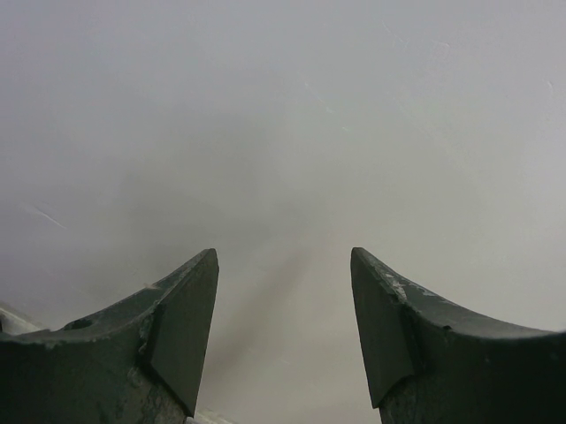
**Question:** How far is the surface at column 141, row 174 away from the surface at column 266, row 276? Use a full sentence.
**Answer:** The distance from the surface at column 141, row 174 to the surface at column 266, row 276 is 3.7 inches.

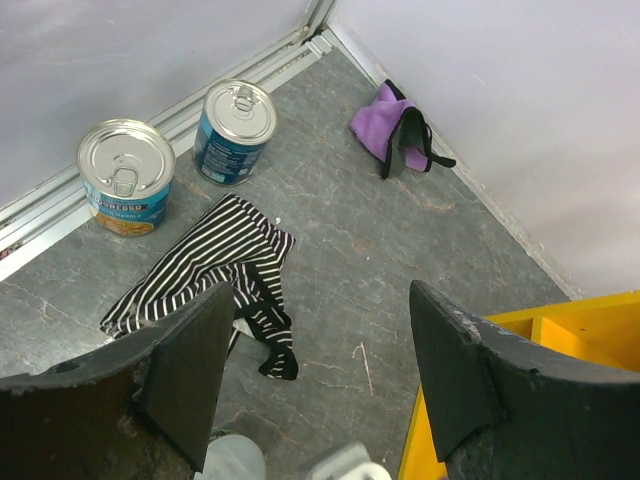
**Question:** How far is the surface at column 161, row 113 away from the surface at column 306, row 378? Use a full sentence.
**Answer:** The distance from the surface at column 161, row 113 to the surface at column 306, row 378 is 16.3 inches.

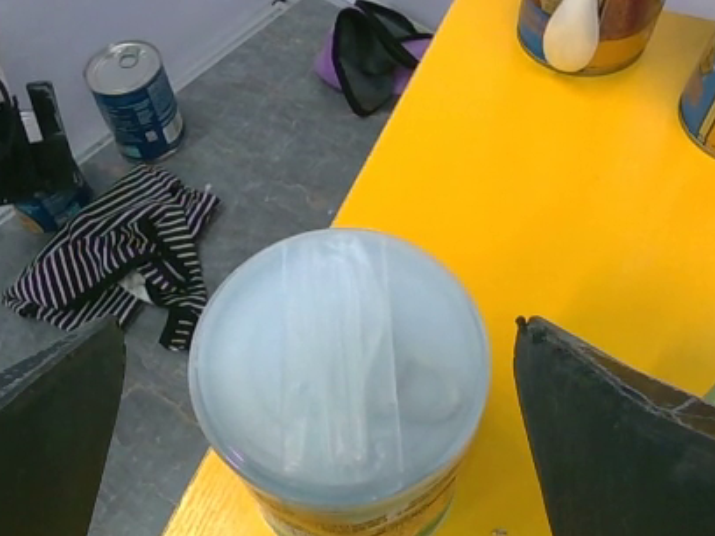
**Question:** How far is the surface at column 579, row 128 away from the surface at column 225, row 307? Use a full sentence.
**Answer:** The distance from the surface at column 579, row 128 to the surface at column 225, row 307 is 8.3 inches.

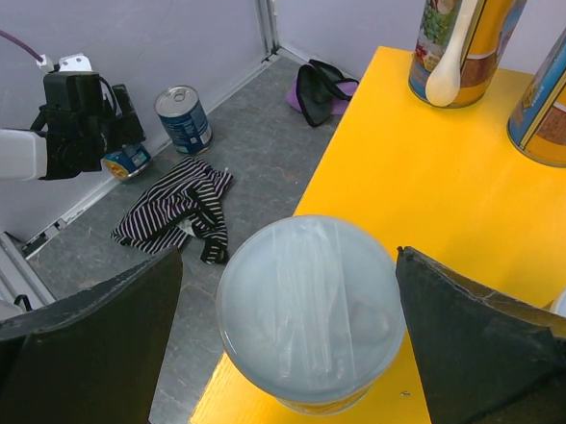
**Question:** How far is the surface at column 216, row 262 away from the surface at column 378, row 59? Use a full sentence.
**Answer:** The distance from the surface at column 216, row 262 to the surface at column 378, row 59 is 16.5 inches.

